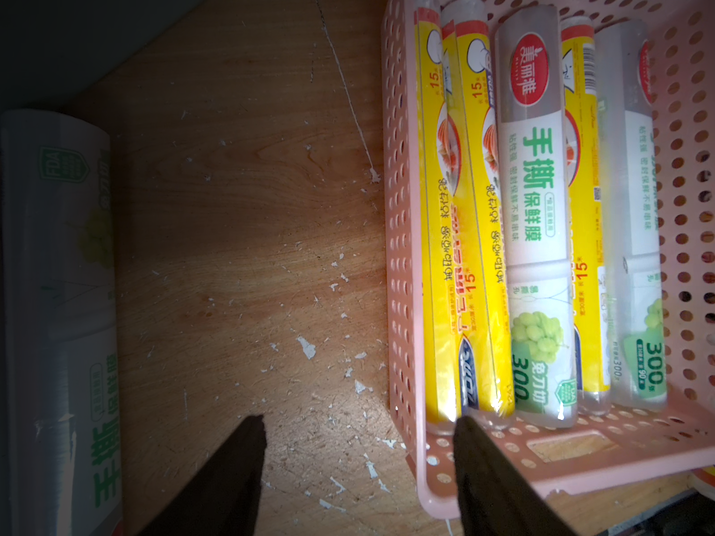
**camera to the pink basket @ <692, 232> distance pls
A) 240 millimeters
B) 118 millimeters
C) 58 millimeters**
A

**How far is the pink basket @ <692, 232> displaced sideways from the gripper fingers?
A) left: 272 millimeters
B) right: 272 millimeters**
B

